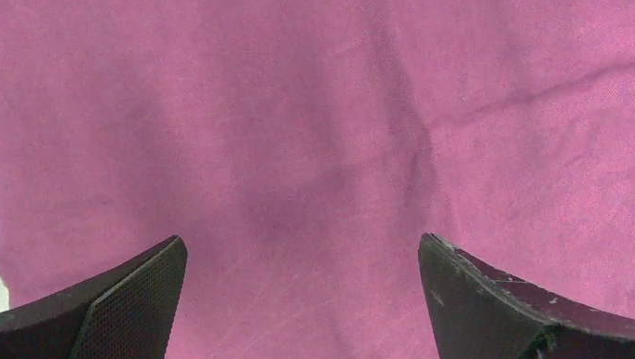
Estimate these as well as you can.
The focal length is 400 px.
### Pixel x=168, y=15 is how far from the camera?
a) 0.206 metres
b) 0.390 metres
a) 0.206 metres

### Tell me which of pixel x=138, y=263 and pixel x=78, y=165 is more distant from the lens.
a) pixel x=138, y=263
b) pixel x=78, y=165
b) pixel x=78, y=165

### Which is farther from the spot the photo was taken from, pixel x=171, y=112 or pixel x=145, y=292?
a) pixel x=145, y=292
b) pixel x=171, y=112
b) pixel x=171, y=112

